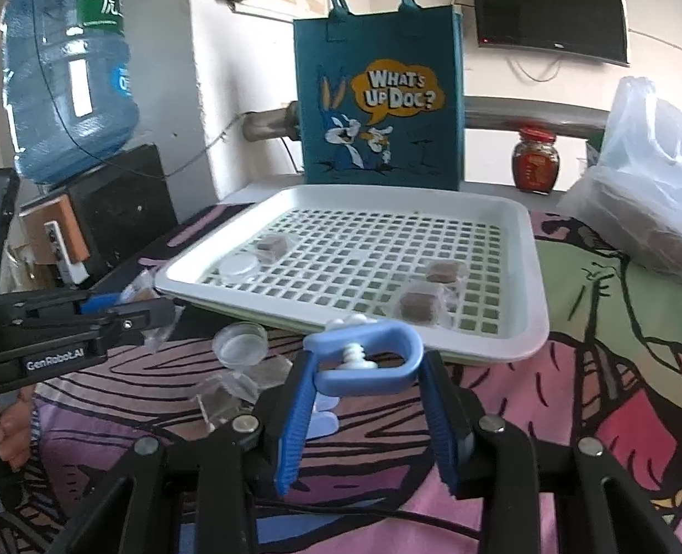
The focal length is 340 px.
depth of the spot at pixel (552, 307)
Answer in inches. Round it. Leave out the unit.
9

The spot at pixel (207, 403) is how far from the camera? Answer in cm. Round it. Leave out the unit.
18

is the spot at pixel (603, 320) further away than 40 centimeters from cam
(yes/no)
no

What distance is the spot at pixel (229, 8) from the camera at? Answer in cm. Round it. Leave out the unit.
49

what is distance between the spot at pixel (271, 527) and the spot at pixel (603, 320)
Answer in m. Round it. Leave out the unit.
0.27

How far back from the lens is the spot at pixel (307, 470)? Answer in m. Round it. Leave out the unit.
0.15

